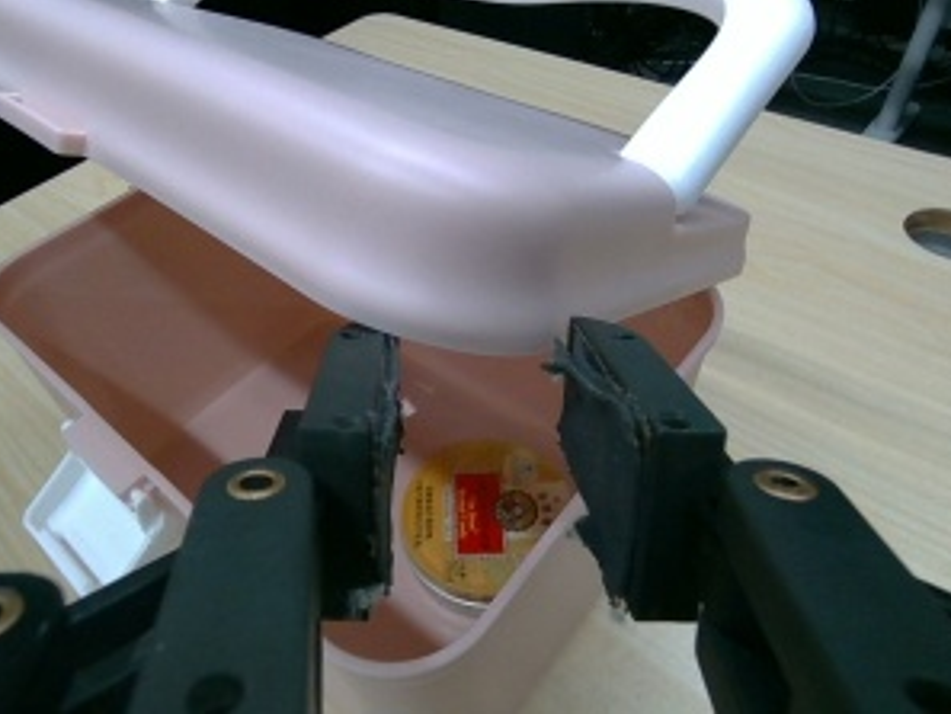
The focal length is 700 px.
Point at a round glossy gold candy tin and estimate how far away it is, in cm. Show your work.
Location: (485, 497)
Edge pixels: (421, 577), (524, 446)
Size in pixels = sqrt((524 - 421)^2 + (577 - 446)^2) = 167 px
Actual size ≈ 7.0 cm
Distance from the camera = focal length * actual size / size in pixels = 700 * 7.0 / 167 = 29.3 cm
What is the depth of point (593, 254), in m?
0.099
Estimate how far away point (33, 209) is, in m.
0.513
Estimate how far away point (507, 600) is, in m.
0.150
